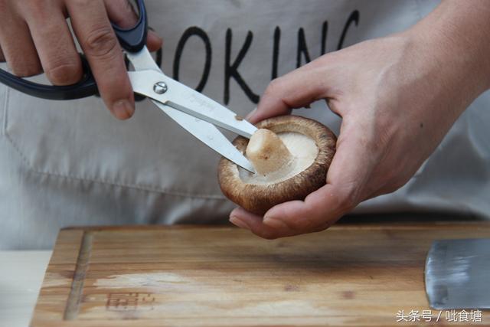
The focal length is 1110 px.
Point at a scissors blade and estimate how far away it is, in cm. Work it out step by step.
Location: (178, 116)
Endpoints: (126, 54), (253, 172)
Apparent size = sqrt((253 - 126)**2 + (172 - 54)**2) = 173 px
Real size ~ 9.5 cm
Depth = focal length * real size / apparent size = 1110 * 9.5 / 173 = 61.0 cm
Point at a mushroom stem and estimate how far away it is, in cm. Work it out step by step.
Location: (267, 152)
Endpoints: (253, 135), (281, 167)
Apparent size = sqrt((281 - 253)**2 + (167 - 135)**2) = 43 px
Real size ~ 2.3 cm
Depth = focal length * real size / apparent size = 1110 * 2.3 / 43 = 59.4 cm
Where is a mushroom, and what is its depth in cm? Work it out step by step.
Location: (278, 163)
Endpoints: (224, 194), (331, 132)
Apparent size = sqrt((331 - 224)**2 + (194 - 132)**2) = 124 px
Real size ~ 6.6 cm
Depth = focal length * real size / apparent size = 1110 * 6.6 / 124 = 59.1 cm
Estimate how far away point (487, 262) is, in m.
0.597
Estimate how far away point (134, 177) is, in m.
0.686
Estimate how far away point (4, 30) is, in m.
0.578
